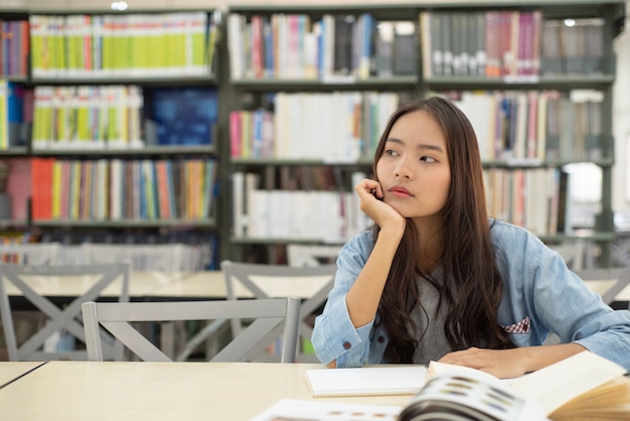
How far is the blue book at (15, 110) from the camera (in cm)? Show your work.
Endpoints: (15, 83), (16, 146)
Actual size ~ 35.8 cm
Apparent size = sqrt((16 - 15)**2 + (146 - 83)**2) = 63 px
Focal length ~ 620 px
Distance = focal length * actual size / apparent size = 620 * 35.8 / 63 = 352.3 cm
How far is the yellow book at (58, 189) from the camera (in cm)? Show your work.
Endpoints: (57, 160), (56, 219)
Actual size ~ 32.1 cm
Apparent size = sqrt((57 - 56)**2 + (219 - 160)**2) = 59 px
Distance = focal length * actual size / apparent size = 620 * 32.1 / 59 = 337.3 cm
